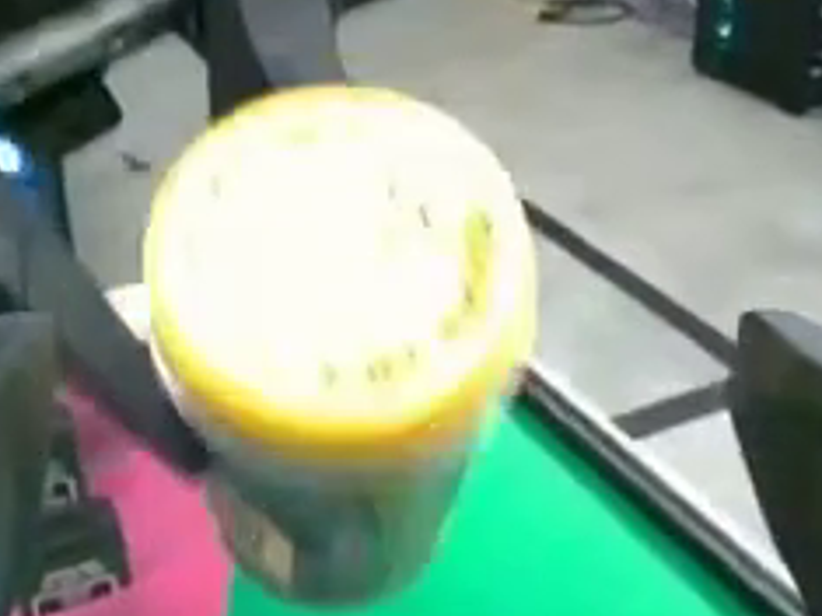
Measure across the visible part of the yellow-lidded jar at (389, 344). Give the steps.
Real span: about 4.6 cm
Endpoints: (155, 344), (529, 344)
Apparent span = 529 - 155 = 374 px
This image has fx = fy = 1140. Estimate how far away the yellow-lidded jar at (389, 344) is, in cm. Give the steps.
Depth = focal length * real span / apparent span = 1140 * 4.6 / 374 = 14.0 cm
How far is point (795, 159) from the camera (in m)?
3.174
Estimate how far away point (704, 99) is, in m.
3.602
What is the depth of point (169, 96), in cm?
377.7
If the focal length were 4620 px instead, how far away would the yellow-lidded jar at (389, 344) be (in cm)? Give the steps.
Depth = focal length * real span / apparent span = 4620 * 4.6 / 374 = 56.8 cm
